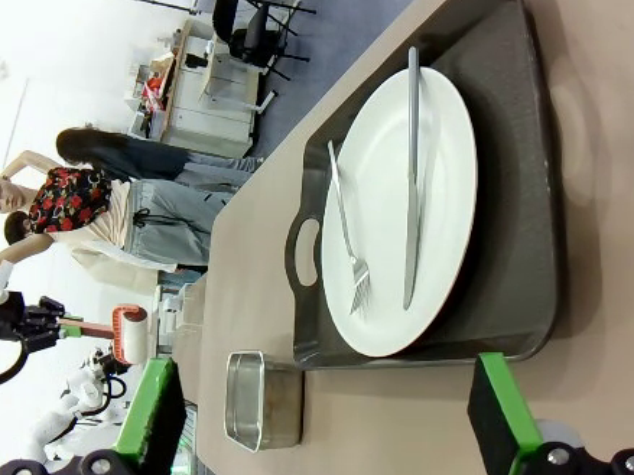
What distance separates the spot at (120, 67) from the spot at (38, 386)? (in metres) Reply in plain English.
Answer: Looks like 3.29 m.
What's the camera's distance to the spot at (325, 54)? (in metres) Reply in plain English.
Answer: Roughly 3.20 m from the viewpoint.
Depth reading at the spot at (120, 67)? (in metres) Reply in plain English.
Answer: That's 4.85 m.
